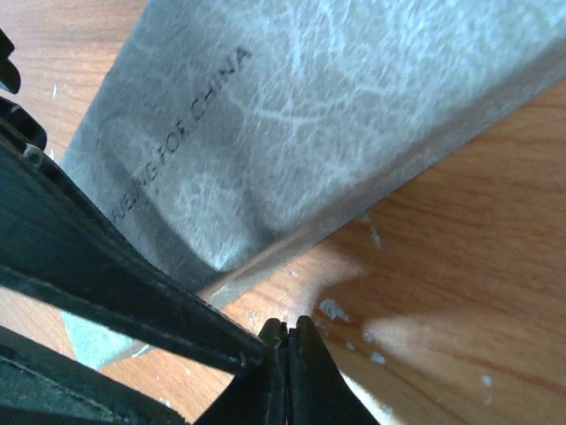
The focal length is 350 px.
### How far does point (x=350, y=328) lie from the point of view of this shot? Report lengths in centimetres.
Point (x=350, y=328) sits about 9.2 centimetres away.

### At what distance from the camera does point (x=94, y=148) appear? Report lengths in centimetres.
Maybe 9.6 centimetres.

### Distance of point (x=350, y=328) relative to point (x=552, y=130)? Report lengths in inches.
I get 2.5 inches.

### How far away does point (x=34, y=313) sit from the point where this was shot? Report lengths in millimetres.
It's about 235 millimetres away.

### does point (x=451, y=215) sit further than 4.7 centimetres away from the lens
yes

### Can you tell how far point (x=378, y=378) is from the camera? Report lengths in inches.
Point (x=378, y=378) sits about 3.5 inches away.

